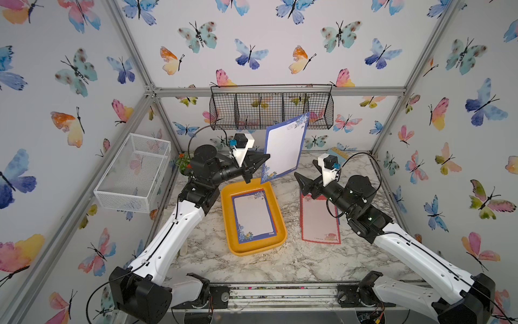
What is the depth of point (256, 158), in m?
0.595
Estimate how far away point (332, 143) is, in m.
1.236
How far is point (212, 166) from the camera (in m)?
0.519
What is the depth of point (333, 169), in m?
0.559
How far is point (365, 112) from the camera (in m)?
1.052
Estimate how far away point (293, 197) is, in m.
1.036
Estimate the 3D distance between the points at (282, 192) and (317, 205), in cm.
18.8
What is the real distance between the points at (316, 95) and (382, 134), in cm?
48.6
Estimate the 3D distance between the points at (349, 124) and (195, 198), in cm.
94.7
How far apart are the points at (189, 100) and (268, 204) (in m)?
0.646
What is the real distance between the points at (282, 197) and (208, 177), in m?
0.579
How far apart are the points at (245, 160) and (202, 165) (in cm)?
13.4
